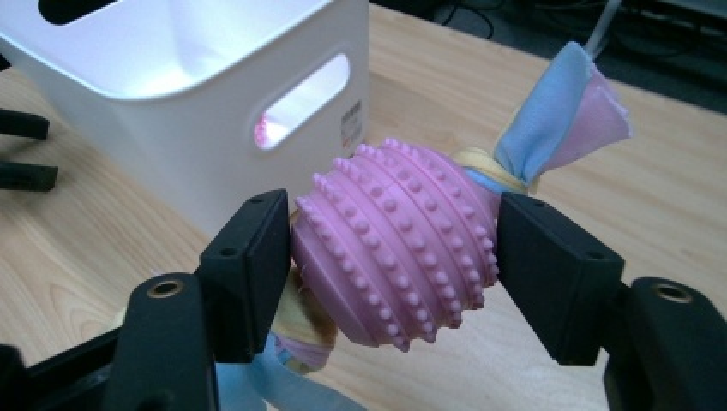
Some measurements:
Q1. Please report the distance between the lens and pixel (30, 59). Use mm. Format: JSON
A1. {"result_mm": 187}

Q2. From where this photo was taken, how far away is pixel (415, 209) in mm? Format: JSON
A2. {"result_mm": 86}

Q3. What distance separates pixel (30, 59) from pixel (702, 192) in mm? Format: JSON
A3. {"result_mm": 453}

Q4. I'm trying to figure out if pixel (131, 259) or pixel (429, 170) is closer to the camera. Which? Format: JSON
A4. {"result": "pixel (429, 170)"}

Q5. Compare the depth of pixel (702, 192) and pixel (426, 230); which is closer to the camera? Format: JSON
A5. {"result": "pixel (426, 230)"}

